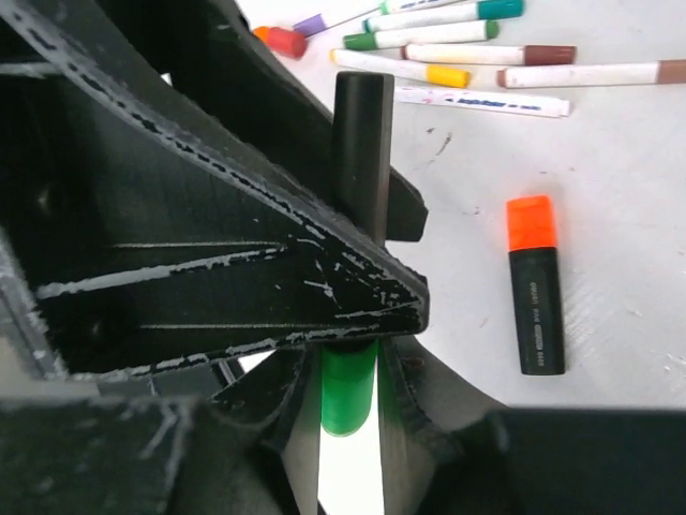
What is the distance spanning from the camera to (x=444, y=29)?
331mm

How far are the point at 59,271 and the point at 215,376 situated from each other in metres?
0.316

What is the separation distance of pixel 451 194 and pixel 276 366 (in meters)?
0.247

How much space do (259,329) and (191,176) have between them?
0.037 m

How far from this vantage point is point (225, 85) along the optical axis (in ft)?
0.448

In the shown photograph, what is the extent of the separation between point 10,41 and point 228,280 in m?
0.055

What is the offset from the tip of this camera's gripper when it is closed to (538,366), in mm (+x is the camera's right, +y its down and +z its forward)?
(108, 43, 109)

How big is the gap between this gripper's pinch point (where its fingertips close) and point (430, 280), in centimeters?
17.1

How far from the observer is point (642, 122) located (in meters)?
0.266

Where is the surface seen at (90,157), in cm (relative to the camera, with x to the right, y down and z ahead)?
(-4.8, -1.9, 8.9)

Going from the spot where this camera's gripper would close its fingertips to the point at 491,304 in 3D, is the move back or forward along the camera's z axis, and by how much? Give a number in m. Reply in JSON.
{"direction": "forward", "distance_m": 0.140}

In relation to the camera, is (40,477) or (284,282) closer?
(40,477)

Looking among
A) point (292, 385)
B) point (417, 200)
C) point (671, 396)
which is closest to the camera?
point (292, 385)

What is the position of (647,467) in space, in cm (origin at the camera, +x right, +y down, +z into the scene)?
(2.1, 1.4, 3.0)

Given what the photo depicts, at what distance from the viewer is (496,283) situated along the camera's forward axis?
290 mm

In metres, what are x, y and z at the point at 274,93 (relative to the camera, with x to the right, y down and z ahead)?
(-0.020, -0.048, 0.136)

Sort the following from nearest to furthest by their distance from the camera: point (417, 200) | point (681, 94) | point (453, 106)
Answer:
point (417, 200) < point (681, 94) < point (453, 106)

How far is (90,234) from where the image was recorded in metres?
0.098

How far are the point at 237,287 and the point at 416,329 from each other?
41 millimetres

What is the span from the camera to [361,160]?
111 millimetres

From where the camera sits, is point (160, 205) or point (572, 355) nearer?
point (160, 205)

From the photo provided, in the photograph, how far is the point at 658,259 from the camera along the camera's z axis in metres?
0.250

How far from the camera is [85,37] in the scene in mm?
75

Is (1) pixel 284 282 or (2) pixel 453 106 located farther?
(2) pixel 453 106

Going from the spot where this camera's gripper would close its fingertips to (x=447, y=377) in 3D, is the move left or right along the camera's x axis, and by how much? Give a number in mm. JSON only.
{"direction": "right", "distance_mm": 17}

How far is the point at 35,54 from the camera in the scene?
76 mm

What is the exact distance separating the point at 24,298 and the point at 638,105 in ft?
1.028
